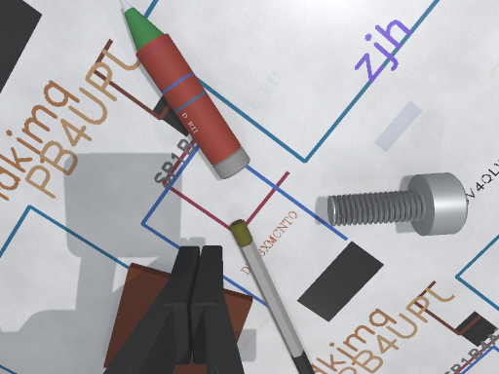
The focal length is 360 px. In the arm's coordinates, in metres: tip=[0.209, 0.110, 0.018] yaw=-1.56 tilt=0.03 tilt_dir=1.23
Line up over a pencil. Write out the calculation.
Pencil: at (270, 295)
Where the gripper would land: (212, 227)
Error right in the image ≈ 0.033 m
Error up in the image ≈ -0.037 m
Image right, in the arm's axes = (cos(yaw), sin(yaw)) = (cos(-1.56), sin(-1.56)) = (0.011, -1.000)
Image up, in the arm's axes = (-sin(yaw), cos(yaw)) = (1.000, 0.011)
Move = error right × image right + error up × image up = 0.033 × (0.011, -1.000) + (-0.037) × (1.000, 0.011) = (-0.037, -0.033) m
Goal = tip + move = (0.209, 0.110) + (-0.037, -0.033) = (0.172, 0.077) m
Distance to move = √((-0.037)² + (-0.033)²) = 0.050 m
Lined up to begin with (within 0.02 m)? 0.050 ≥ 0.02, so no
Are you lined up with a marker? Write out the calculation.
Marker: at (185, 94)
Where the gripper would land: (212, 227)
Error right in the image ≈ -0.008 m
Error up in the image ≈ 0.071 m
Image right, in the arm's axes = (cos(yaw), sin(yaw)) = (cos(-1.56), sin(-1.56)) = (0.011, -1.000)
Image up, in the arm's axes = (-sin(yaw), cos(yaw)) = (1.000, 0.011)
Move = error right × image right + error up × image up = -0.008 × (0.011, -1.000) + 0.071 × (1.000, 0.011) = (0.071, 0.009) m
Goal = tip + move = (0.209, 0.110) + (0.071, 0.009) = (0.280, 0.119) m
Distance to move = √(0.071² + 0.009²) = 0.072 m
Lined up (within 0.02 m)? 0.072 ≥ 0.02, so no
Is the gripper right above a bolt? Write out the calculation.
Bolt: at (422, 205)
Where the gripper would land: (212, 227)
Error right in the image ≈ 0.103 m
Error up in the image ≈ 0.021 m
Image right, in the arm's axes = (cos(yaw), sin(yaw)) = (cos(-1.56), sin(-1.56)) = (0.011, -1.000)
Image up, in the arm's axes = (-sin(yaw), cos(yaw)) = (1.000, 0.011)
Move = error right × image right + error up × image up = 0.103 × (0.011, -1.000) + 0.021 × (1.000, 0.011) = (0.022, -0.103) m
Goal = tip + move = (0.209, 0.110) + (0.022, -0.103) = (0.231, 0.007) m
Distance to move = √(0.022² + (-0.103)²) = 0.105 m
Lined up (within 0.02 m)? 0.105 ≥ 0.02, so no
